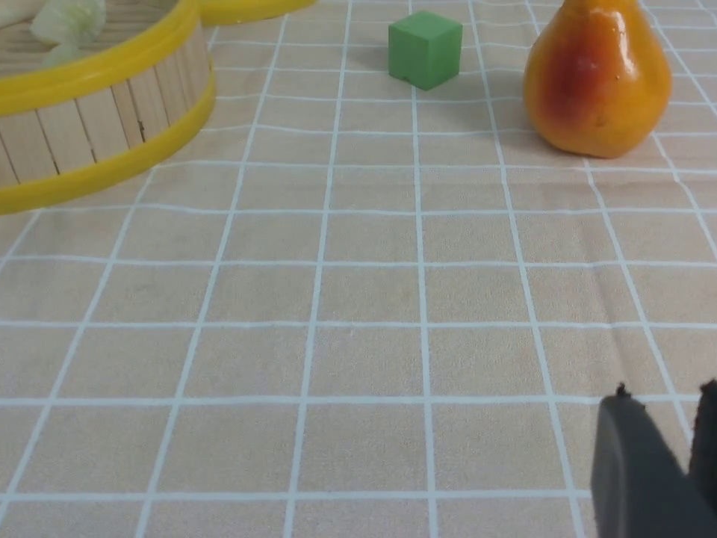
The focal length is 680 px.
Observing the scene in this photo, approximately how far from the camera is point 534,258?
32.4cm

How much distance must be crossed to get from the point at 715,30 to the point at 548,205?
0.29 m

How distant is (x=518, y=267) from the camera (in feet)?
1.05

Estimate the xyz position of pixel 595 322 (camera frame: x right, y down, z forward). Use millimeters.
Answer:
(104, 23, 292)

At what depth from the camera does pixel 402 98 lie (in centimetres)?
44.7

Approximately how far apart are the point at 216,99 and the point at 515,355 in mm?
273

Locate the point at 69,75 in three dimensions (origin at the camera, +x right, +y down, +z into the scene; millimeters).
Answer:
(-137, -92, 335)

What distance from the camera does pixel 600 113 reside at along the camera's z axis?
0.36m

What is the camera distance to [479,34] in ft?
1.70

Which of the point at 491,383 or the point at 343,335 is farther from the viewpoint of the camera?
the point at 343,335

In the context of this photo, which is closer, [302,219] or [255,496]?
[255,496]

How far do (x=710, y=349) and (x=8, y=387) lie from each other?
0.940 feet

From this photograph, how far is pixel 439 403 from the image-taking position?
0.862ft

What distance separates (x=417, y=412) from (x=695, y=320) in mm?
134

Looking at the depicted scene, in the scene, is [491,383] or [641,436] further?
[491,383]

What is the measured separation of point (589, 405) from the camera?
0.852 ft

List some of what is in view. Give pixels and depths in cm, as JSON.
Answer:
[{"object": "steamer", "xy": [59, 127], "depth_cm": 34.5}]

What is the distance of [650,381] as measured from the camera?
0.27 meters
